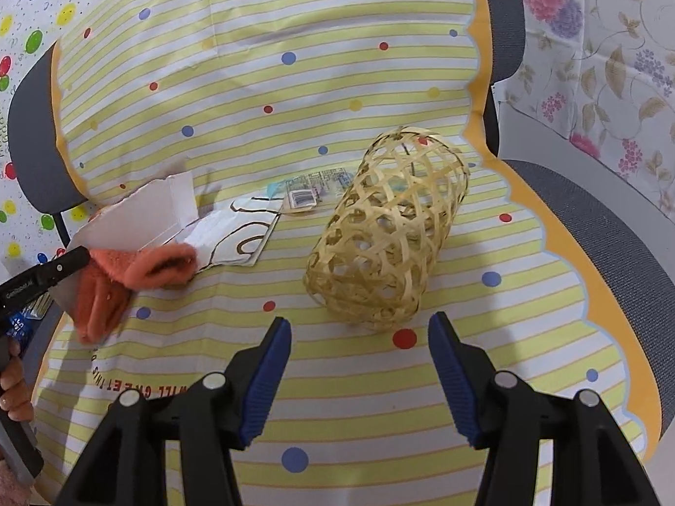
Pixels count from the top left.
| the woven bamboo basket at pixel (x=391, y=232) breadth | 0.068 meters |
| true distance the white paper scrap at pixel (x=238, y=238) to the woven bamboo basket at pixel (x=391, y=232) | 0.174 meters |
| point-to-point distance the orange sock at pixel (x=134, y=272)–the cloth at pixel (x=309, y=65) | 0.259 meters |
